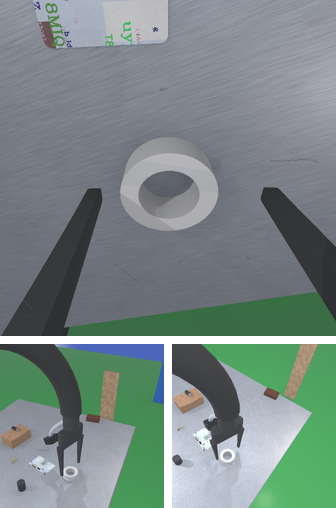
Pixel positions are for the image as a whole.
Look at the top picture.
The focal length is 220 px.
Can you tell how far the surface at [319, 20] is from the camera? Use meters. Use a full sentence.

The surface at [319, 20] sits 0.093 meters from the camera.

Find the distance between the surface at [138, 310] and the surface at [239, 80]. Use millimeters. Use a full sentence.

The distance separating the surface at [138, 310] and the surface at [239, 80] is roughly 220 millimeters.

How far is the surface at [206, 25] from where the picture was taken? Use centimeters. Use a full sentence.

The range from the camera to the surface at [206, 25] is 9.1 centimeters.

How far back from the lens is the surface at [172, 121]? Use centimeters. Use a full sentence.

The distance between the lens and the surface at [172, 121] is 11.2 centimeters.

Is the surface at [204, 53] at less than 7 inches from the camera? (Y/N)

Y

